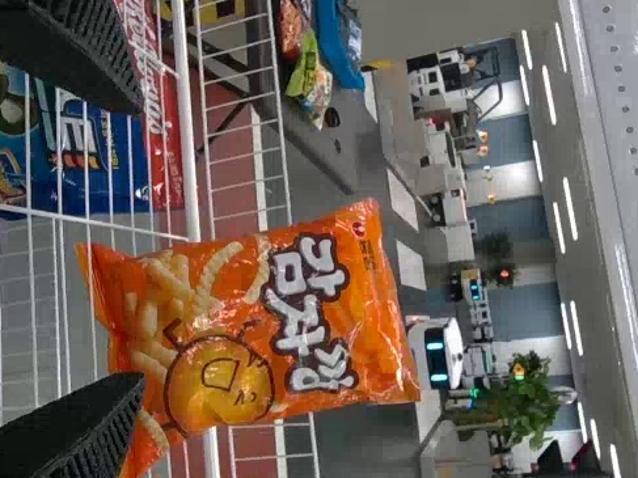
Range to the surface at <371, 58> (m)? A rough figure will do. 2.50 m.
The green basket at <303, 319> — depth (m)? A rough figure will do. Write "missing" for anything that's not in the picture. missing
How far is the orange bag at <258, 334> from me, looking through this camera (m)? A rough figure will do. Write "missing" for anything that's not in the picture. 0.36 m.
